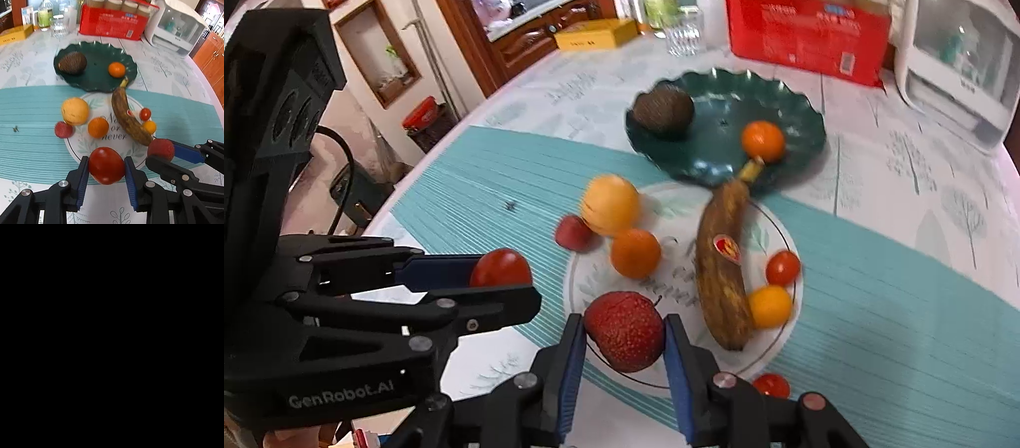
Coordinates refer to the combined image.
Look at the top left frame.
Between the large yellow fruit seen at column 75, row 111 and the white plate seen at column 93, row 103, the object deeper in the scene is the white plate.
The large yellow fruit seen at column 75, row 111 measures 53 millimetres across.
